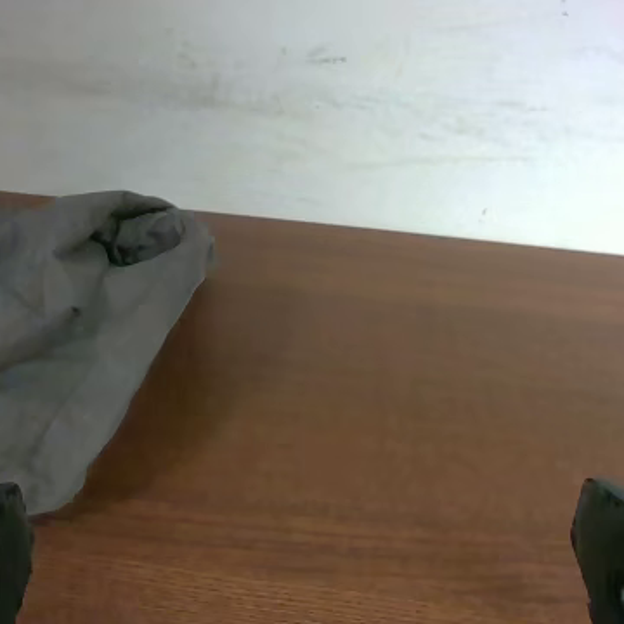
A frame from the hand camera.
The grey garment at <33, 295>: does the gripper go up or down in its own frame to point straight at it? down
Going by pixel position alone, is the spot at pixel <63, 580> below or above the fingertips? below
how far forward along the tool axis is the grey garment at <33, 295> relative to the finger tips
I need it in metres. about 0.198 m
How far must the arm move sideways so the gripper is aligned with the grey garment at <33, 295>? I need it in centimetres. left by 14.4 cm
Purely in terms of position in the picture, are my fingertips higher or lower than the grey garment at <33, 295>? lower
